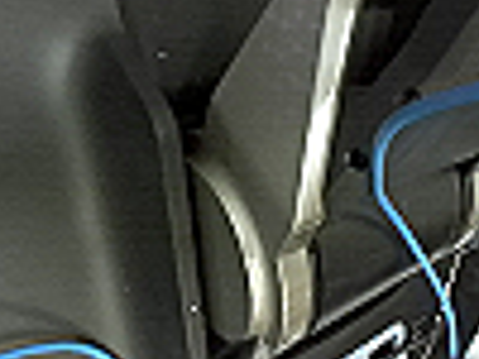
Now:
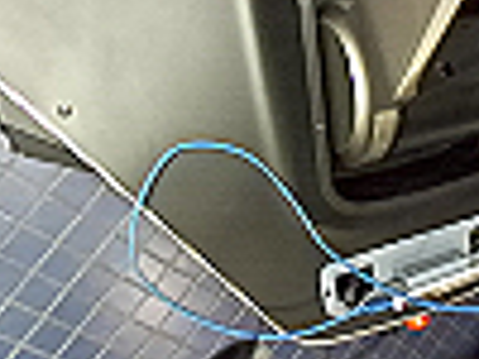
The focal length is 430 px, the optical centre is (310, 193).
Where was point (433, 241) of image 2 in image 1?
out of view
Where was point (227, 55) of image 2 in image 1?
[35, 206]
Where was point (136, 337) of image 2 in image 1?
out of view
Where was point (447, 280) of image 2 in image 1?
out of view
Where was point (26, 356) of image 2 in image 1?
out of view
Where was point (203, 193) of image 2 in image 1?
out of view
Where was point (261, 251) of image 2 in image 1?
out of view
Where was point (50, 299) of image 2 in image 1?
out of view
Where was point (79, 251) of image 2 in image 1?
out of view
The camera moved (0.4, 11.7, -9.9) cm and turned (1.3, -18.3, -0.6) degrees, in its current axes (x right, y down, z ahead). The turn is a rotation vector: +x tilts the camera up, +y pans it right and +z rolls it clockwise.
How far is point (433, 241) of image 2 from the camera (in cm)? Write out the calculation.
Match in image 1: out of view, so can't triangulate
Estimated depth ≈ 42.8 cm
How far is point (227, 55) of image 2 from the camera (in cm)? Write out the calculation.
Match in image 1: (35, 206)
Lens distortion: small
With the camera's turn undone = (35, 206) rotated by (-1.3, 18.3, 0.6) degrees = (200, 212)
Parallax in y = 212 - 55 = 157 px
Pixels from centre = 212 - 193 = 19 px
Depth = (focal length × move down - pixels from centre × move ahead) / parallax = (430 × 11.7 - 19 × (-9.9)) / 157 = (5031 - (-188.1)) / 157 = 5219.1 / 157 = 33.2 cm
